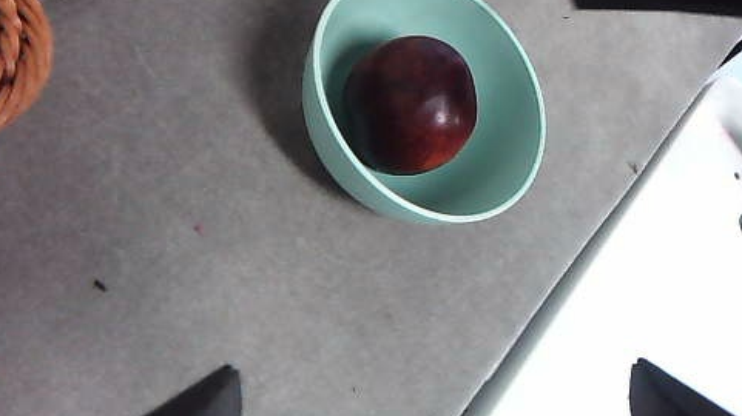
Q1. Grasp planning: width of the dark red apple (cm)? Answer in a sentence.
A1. To fit around the dark red apple, the fingers should spread 6.0 cm.

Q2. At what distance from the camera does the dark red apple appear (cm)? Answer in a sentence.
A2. From the viewpoint of this photo, the dark red apple is 30.1 cm away.

